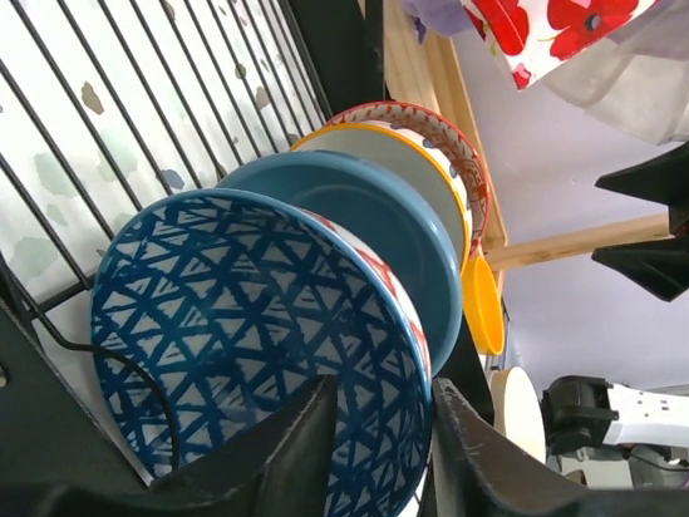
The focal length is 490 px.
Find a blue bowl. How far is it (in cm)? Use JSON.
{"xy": [230, 294], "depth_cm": 16.6}
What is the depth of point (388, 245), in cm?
19.5
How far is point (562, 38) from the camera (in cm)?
31.0
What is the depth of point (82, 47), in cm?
19.3
